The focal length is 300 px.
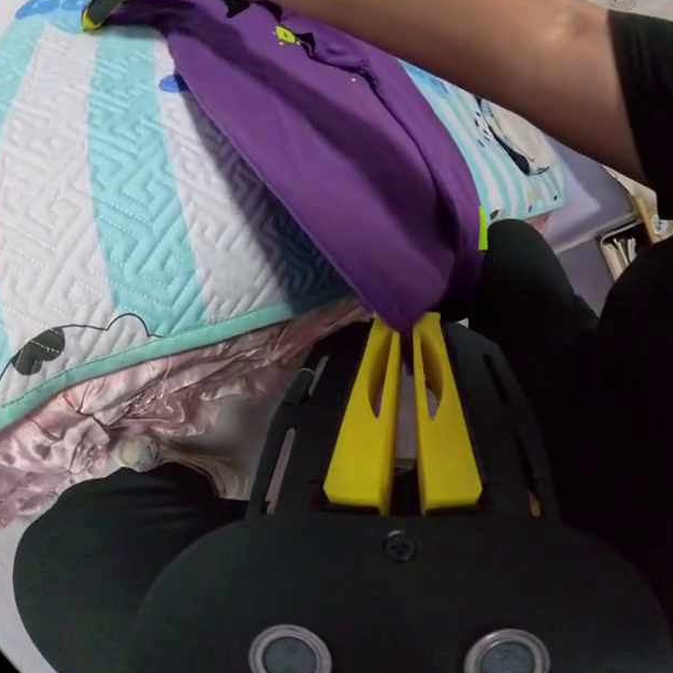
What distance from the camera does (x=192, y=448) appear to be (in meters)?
0.668

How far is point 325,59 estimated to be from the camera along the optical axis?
0.323 metres

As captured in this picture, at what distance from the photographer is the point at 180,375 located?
0.302 m

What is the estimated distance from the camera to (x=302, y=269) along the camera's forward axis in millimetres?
285

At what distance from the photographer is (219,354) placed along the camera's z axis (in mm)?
300

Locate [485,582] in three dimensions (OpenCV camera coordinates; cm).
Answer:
(2.3, 4.4, 3.9)

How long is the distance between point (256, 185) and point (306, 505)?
0.856 ft

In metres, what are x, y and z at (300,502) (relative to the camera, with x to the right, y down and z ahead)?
(-0.010, 0.038, 0.066)

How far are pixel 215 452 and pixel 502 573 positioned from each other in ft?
2.605

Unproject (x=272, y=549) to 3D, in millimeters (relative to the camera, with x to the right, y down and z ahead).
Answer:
(-14, 41, 52)

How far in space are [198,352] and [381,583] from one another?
0.261 m

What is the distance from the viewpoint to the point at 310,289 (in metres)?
0.295

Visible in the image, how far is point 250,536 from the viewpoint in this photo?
0.055 metres

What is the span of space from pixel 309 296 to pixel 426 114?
0.407 metres

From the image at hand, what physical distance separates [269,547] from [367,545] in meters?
0.019

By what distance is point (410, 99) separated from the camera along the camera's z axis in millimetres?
414

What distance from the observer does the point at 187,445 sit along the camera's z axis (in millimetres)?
656
